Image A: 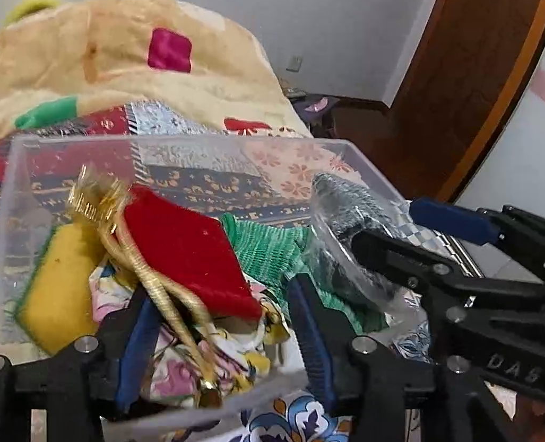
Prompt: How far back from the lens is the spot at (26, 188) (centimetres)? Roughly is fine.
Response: Roughly 15 centimetres.

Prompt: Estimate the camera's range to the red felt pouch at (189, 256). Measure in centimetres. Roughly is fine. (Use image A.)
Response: Somewhere near 12 centimetres.

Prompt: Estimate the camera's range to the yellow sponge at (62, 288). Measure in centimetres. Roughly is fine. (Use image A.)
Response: Depth: 11 centimetres.

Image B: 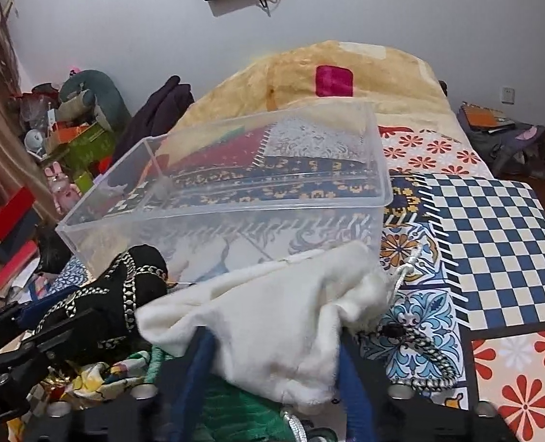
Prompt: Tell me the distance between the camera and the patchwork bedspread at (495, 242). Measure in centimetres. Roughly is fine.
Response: Roughly 19 centimetres from the viewpoint.

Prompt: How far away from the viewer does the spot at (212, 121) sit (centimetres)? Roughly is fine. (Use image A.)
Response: 47 centimetres, roughly.

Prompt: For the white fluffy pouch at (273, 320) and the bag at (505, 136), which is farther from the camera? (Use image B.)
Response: It's the bag.

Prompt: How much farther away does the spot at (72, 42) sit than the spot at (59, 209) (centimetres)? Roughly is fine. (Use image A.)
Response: Estimated 23 centimetres.

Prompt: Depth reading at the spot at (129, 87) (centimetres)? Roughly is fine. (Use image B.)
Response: Maybe 156 centimetres.

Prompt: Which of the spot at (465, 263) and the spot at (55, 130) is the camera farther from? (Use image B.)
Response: It would be the spot at (55, 130).

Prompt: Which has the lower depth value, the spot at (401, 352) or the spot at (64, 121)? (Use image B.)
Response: I'd say the spot at (401, 352).

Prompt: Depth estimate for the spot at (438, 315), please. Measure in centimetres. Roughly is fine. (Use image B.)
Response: Close to 16 centimetres.

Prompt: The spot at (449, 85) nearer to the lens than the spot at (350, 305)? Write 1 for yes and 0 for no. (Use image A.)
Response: 0

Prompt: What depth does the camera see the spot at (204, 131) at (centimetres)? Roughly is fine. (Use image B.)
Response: It's 30 centimetres away.

